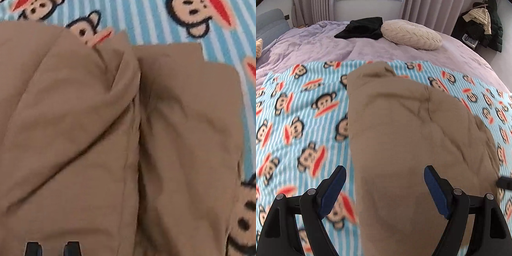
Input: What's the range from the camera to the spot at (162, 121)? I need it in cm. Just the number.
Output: 21.5
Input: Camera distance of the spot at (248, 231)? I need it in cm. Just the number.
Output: 18.8
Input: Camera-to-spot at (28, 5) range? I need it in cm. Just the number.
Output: 35.3
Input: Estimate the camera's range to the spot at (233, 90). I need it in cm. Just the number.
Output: 22.8
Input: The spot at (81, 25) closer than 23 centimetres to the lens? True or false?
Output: false
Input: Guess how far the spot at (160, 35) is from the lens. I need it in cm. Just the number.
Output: 27.8
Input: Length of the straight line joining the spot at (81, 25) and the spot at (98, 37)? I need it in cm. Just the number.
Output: 3.2
